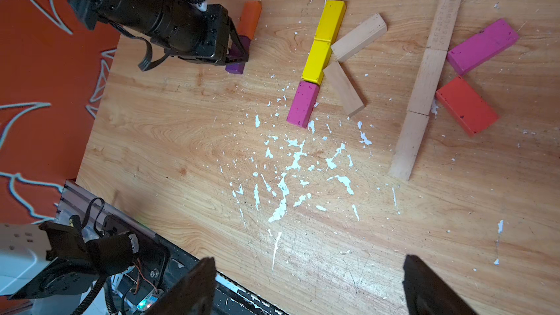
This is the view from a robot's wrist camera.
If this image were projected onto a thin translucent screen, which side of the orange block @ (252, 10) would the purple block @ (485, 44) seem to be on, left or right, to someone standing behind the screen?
left
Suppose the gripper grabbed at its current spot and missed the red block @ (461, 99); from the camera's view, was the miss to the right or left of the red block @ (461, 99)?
left
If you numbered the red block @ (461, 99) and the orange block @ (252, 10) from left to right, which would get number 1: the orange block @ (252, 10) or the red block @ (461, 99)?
the orange block
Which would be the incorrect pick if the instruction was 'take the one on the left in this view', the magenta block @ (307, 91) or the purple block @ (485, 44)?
the purple block
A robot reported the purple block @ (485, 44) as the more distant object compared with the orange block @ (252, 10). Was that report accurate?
no
